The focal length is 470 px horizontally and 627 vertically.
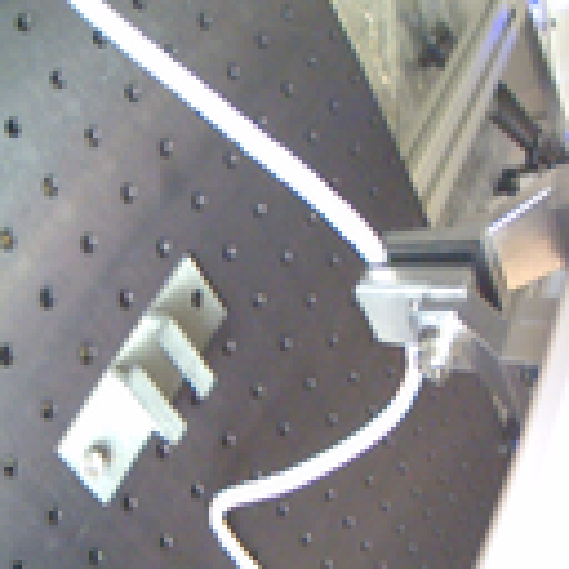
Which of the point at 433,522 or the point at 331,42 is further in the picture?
the point at 433,522

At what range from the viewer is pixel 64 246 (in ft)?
0.60

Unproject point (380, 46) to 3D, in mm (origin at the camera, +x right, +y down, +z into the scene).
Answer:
(111, -198, 488)

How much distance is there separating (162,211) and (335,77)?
130mm

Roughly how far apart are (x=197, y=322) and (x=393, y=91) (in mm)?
378

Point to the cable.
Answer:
(300, 175)

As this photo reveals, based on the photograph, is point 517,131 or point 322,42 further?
point 517,131

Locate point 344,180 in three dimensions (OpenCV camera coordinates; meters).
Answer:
(0.039, -0.047, 0.278)

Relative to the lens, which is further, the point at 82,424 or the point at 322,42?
the point at 322,42

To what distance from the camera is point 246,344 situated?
0.24m

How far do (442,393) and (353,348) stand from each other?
105 mm

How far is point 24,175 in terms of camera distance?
0.17m

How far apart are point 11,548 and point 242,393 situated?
0.12 m

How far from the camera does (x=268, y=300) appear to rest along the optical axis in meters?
0.24

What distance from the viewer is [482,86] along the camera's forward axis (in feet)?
1.38

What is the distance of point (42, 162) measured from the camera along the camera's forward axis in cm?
17.5

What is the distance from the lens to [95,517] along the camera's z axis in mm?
188

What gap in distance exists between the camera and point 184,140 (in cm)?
21.5
